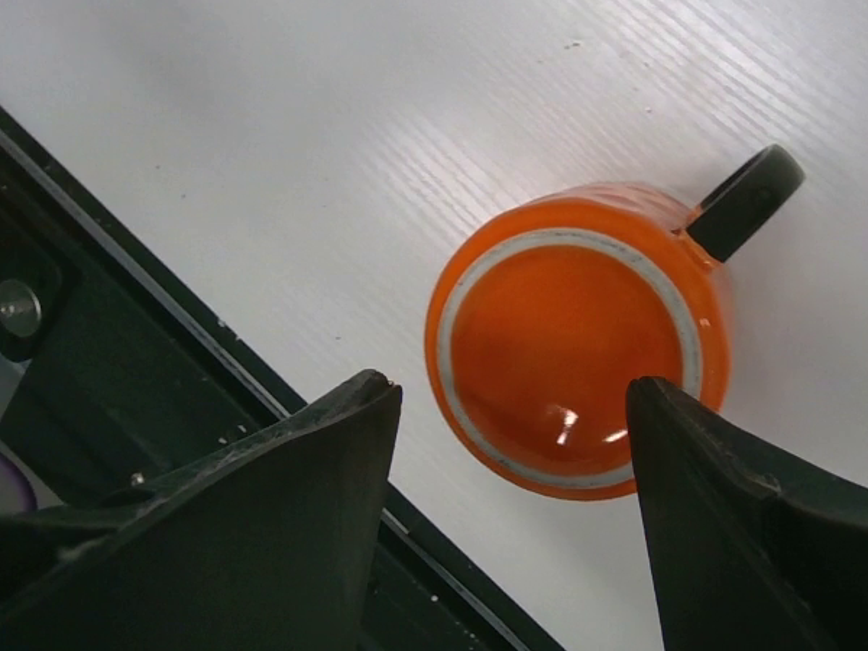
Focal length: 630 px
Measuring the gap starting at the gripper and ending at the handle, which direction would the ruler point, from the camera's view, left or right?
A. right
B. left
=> A.
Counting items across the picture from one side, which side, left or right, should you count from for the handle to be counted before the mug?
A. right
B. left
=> A.
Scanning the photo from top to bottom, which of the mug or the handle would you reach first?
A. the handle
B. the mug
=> A.
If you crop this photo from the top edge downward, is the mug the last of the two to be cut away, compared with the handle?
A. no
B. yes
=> B.
